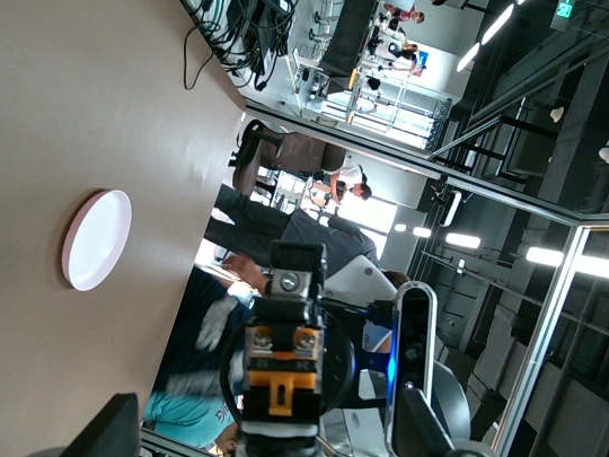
The distance between the lens and point (114, 385) is 1.08 m.
From the lens, point (140, 131) is about 0.78 m away.
Measured in 3D, the distance from point (377, 358) to point (140, 131) is 0.65 m.
The scene depth at point (255, 25) is 1.09 m.
The scene depth at point (377, 358) is 0.29 m.
Point (425, 383) lies at roughly 0.27 m from the camera.
